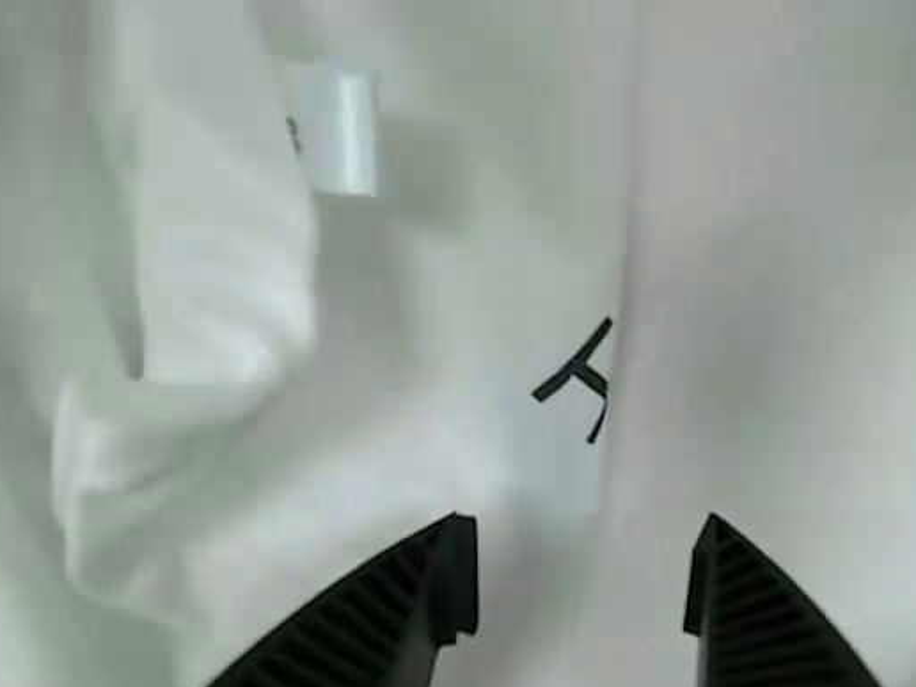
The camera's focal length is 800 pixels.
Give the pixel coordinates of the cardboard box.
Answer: I can't find the cardboard box in this picture.
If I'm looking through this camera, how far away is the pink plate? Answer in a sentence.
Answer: I don't see any pink plate in this image.
